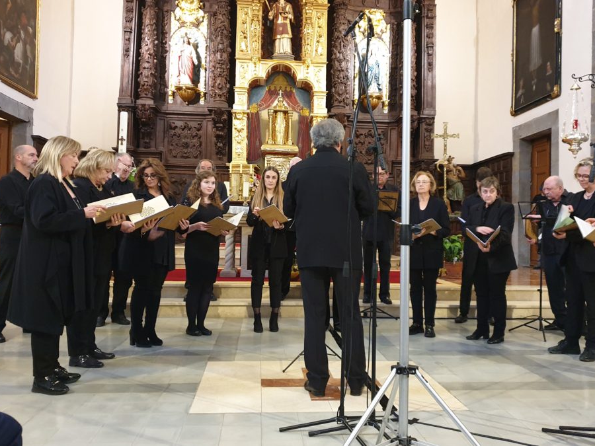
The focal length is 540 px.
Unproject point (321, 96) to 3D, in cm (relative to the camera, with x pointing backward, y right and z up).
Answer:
(-1224, 55, 286)

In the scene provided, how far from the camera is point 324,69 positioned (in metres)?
12.3

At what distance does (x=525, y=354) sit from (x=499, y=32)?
31.2 ft

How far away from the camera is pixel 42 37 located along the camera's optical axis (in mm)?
11341

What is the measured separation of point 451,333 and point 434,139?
7.90 meters

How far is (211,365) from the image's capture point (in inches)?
161

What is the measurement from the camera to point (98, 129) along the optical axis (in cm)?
1253

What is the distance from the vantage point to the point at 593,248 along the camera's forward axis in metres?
4.24

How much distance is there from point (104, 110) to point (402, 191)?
11579 millimetres

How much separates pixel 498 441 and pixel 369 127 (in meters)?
10.7

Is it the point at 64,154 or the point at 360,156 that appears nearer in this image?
the point at 64,154

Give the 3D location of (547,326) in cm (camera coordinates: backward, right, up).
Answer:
(-571, 267, -111)

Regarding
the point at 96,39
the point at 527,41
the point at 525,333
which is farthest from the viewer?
the point at 96,39

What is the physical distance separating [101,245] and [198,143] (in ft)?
27.7

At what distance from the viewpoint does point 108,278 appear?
4586 mm

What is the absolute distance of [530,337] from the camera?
5.29 meters

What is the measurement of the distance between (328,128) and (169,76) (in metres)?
10.0

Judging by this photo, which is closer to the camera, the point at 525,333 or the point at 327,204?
the point at 327,204

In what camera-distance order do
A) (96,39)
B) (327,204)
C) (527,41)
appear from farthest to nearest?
(96,39) > (527,41) > (327,204)

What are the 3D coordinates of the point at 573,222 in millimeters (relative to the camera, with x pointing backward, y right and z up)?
(-4076, 2108, 5)

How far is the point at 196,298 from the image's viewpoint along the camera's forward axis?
502cm

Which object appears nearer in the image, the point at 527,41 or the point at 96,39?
the point at 527,41

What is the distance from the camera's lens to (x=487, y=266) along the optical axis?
202 inches
